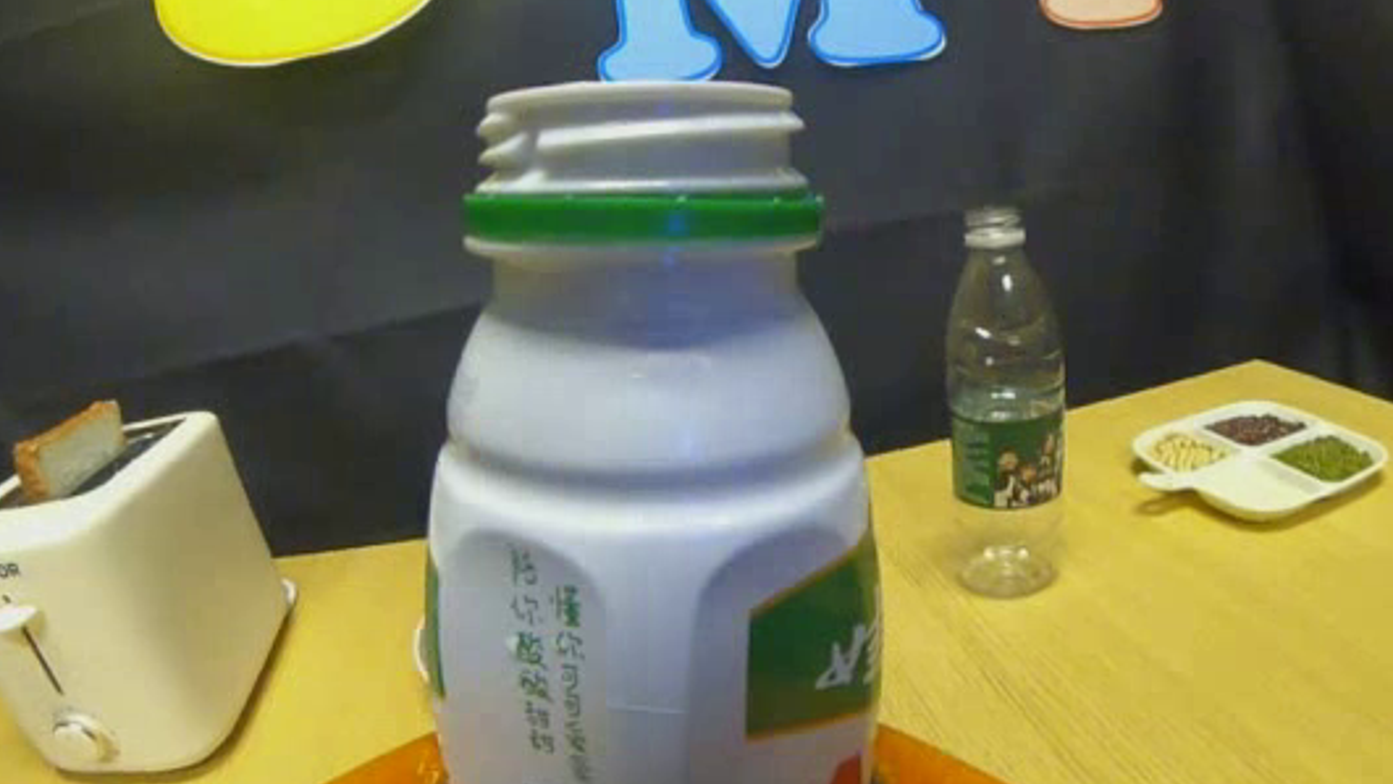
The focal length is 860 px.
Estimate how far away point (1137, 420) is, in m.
0.582
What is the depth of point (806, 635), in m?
0.085
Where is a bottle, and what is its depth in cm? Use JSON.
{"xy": [654, 570], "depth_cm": 7.8}
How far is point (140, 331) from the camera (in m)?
0.597
